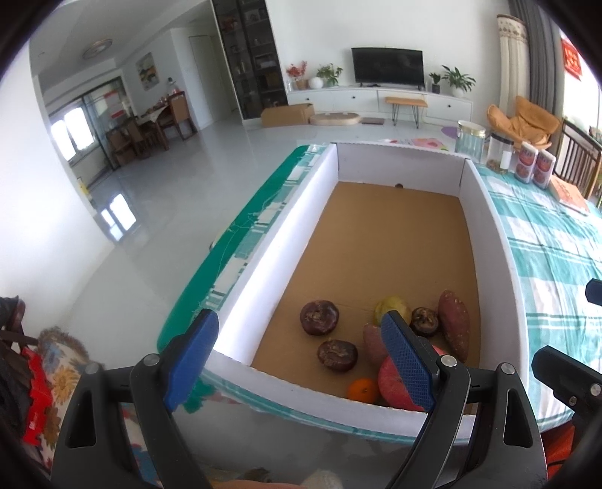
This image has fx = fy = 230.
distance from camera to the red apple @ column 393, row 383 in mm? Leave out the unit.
181
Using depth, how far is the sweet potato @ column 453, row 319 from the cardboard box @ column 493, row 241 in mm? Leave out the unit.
126
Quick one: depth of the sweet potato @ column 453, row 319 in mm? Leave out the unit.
222
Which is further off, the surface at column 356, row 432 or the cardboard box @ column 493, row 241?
cardboard box @ column 493, row 241
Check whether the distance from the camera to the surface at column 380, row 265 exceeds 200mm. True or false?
True.
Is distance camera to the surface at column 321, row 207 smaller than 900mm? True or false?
True.
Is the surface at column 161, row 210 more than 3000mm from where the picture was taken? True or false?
False.
